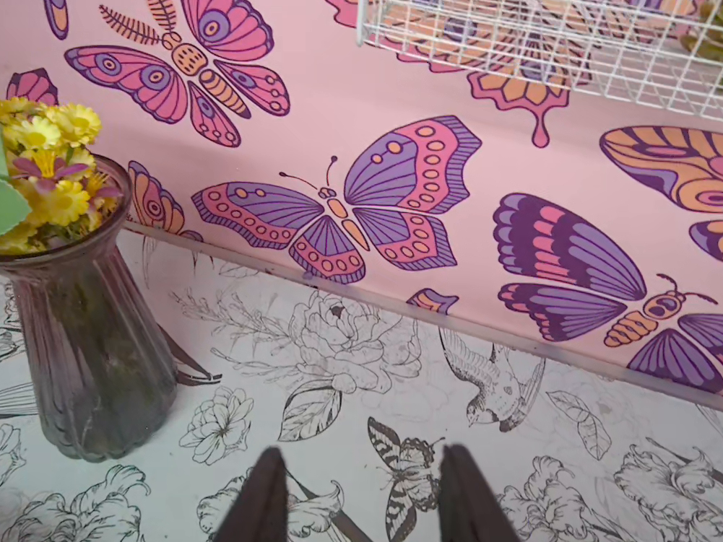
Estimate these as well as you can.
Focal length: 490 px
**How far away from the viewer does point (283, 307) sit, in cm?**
Point (283, 307) sits about 53.0 centimetres away.

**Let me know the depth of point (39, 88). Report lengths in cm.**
I'd estimate 52.5 centimetres.

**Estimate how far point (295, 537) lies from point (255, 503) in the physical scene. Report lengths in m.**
0.341 metres

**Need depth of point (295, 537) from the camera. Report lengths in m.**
Maybe 0.390 metres.

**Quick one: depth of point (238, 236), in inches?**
Depth: 23.1 inches.

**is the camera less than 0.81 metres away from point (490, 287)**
Yes.

